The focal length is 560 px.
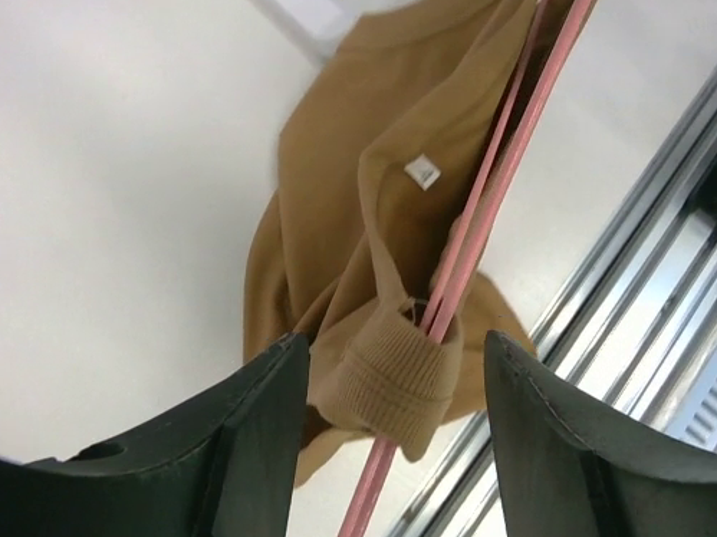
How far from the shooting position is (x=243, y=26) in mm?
388

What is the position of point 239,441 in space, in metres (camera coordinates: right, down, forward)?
(-0.018, 0.027, 0.087)

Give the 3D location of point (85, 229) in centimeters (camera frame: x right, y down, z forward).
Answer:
(-17.1, -2.5, 36.2)

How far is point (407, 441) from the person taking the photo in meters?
0.16

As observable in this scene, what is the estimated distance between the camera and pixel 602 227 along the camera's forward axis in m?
0.40

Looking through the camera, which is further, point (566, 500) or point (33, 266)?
point (33, 266)

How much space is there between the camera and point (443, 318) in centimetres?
16.5

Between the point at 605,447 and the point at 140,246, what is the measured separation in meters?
0.34

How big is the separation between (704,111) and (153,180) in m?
0.41

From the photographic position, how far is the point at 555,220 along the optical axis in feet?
1.30

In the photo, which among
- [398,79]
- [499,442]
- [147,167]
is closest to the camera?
[499,442]

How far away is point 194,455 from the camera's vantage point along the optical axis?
0.234ft

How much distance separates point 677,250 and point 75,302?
41.6 centimetres

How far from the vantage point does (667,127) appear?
1.358ft

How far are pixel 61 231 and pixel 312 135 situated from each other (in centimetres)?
16.9

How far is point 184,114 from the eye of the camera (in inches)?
14.84

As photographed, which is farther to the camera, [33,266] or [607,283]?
[607,283]

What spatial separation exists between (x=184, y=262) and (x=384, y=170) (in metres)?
0.17

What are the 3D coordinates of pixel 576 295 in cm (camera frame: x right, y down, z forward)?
(15.6, 1.9, 39.1)

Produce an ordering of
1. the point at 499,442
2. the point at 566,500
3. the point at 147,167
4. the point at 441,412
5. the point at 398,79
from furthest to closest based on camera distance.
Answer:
the point at 147,167
the point at 398,79
the point at 441,412
the point at 499,442
the point at 566,500

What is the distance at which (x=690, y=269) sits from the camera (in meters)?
0.40

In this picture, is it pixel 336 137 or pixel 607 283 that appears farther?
pixel 607 283

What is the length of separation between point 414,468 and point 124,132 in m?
0.29
